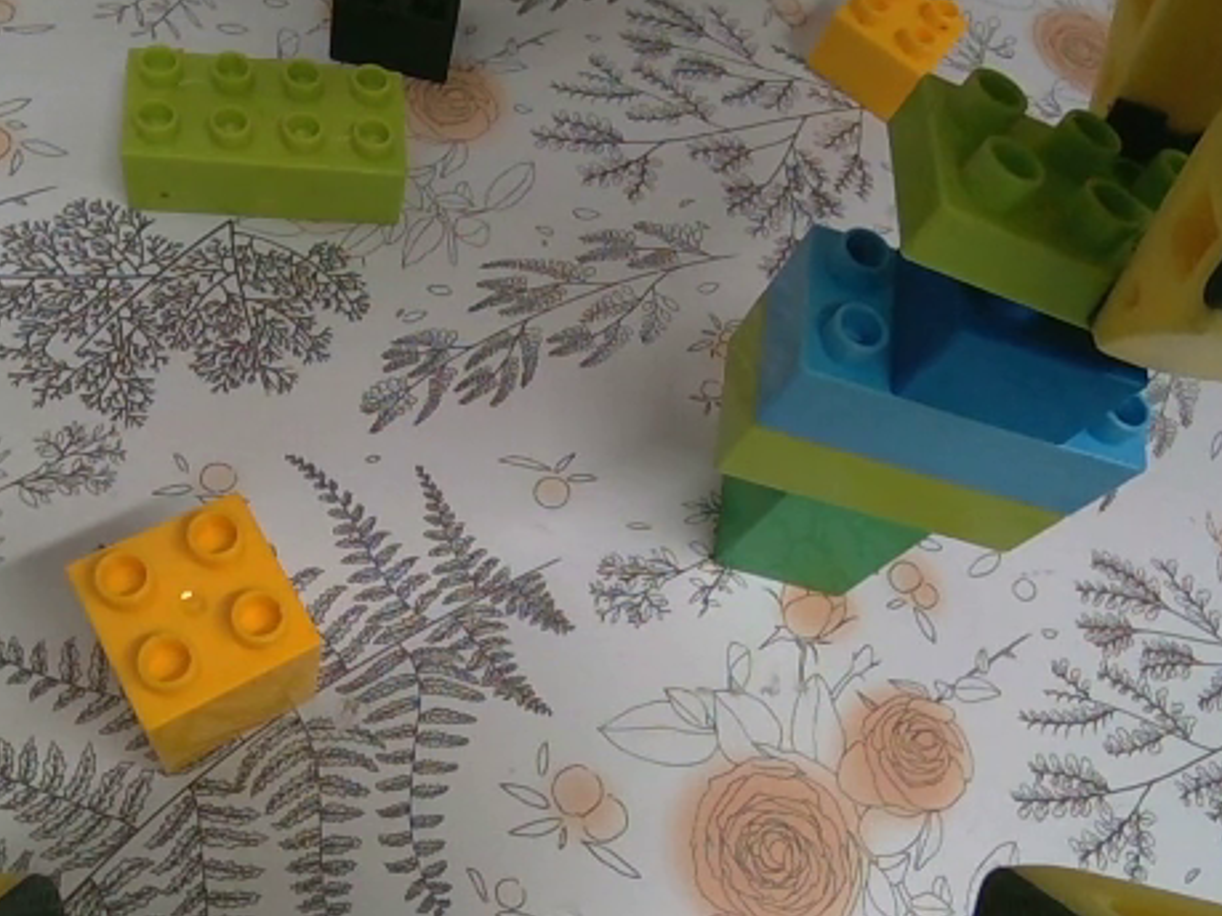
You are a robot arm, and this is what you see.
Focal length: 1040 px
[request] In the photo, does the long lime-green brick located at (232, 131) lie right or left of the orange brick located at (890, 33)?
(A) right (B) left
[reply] B
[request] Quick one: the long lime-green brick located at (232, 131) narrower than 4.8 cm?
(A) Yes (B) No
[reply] A
